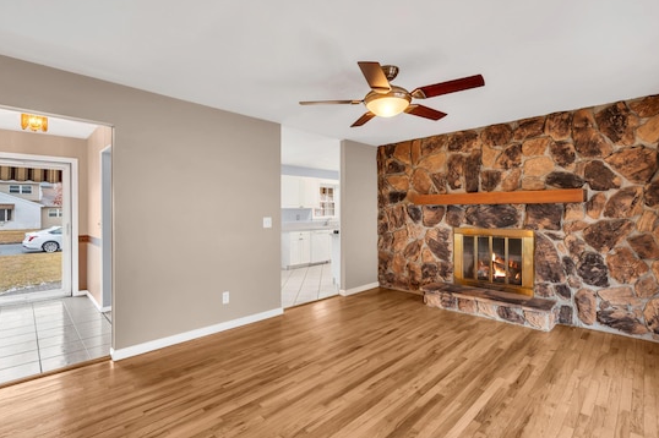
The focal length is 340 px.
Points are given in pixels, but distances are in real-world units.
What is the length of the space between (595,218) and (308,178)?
5835 mm

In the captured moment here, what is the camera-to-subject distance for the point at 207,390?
2.46 metres

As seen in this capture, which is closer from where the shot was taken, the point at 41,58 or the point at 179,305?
the point at 41,58

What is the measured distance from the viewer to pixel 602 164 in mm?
3580

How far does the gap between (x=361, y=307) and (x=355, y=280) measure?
2.74ft

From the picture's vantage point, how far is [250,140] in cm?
396

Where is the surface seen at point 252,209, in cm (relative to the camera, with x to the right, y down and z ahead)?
(-92, -11, 402)

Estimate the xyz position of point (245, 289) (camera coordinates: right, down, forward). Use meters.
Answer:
(-0.98, 0.83, 3.93)

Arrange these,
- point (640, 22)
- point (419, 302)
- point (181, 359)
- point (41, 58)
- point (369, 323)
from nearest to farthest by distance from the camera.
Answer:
1. point (640, 22)
2. point (41, 58)
3. point (181, 359)
4. point (369, 323)
5. point (419, 302)

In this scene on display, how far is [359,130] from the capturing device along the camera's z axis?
4556mm

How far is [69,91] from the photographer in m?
2.73

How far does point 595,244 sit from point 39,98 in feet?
17.6

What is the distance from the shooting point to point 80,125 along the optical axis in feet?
14.5

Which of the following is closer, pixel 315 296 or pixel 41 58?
pixel 41 58

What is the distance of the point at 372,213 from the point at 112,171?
3798mm

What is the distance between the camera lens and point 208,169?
11.8ft

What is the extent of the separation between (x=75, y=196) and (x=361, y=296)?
467 cm

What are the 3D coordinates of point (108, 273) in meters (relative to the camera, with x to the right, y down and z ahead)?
(-2.84, 0.70, 4.31)

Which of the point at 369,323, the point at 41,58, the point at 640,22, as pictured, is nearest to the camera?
the point at 640,22

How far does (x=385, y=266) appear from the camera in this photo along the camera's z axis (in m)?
5.67

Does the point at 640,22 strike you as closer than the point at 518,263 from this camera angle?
Yes

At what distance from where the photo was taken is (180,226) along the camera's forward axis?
11.2ft

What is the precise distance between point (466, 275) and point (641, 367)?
209 cm
